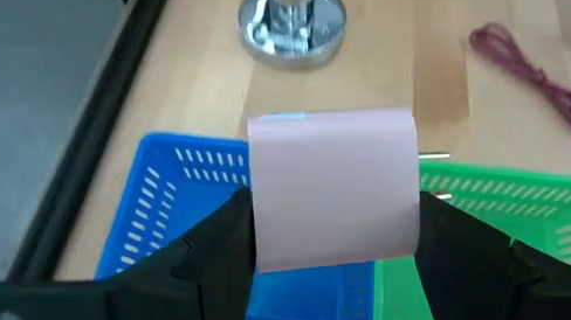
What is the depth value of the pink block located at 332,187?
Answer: 92 mm
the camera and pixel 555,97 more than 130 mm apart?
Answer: Yes
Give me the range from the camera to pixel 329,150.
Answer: 91 mm
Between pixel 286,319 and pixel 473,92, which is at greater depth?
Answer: Pixel 473,92
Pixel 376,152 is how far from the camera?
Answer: 91 mm
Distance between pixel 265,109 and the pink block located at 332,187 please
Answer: 230 mm
